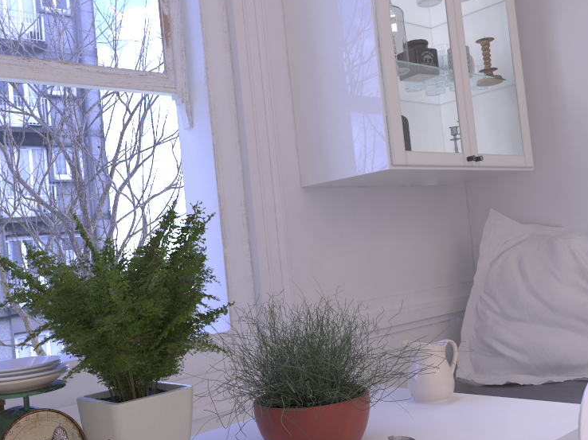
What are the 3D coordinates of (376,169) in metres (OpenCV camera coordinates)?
(0.25, -0.15, 2.10)

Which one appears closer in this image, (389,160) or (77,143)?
(389,160)

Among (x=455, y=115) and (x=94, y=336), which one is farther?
(x=455, y=115)

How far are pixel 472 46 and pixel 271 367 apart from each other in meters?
1.51

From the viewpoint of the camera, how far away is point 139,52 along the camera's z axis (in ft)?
7.09

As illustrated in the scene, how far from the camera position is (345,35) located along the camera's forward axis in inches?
85.2

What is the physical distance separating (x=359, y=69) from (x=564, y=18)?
995mm

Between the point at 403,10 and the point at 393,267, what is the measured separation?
94 cm

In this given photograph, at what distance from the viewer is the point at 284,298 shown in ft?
7.34

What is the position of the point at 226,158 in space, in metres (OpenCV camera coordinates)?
(-0.21, -0.19, 2.20)

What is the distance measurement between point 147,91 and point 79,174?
163 centimetres

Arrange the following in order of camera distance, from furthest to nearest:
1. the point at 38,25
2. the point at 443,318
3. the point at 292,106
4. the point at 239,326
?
the point at 443,318
the point at 292,106
the point at 239,326
the point at 38,25

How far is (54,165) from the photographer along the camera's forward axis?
17.3 feet

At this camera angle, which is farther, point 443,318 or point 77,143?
point 77,143

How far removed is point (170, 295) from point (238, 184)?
937 millimetres

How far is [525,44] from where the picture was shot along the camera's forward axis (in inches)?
108

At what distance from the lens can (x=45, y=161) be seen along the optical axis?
5240 mm

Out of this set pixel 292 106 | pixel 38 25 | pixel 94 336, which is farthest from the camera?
pixel 292 106

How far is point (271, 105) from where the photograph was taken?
2274 mm

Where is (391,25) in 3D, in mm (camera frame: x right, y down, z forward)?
(294, -585, 2120)

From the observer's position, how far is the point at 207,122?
218 centimetres

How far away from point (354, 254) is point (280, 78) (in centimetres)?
66

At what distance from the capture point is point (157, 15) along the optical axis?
7.27 feet
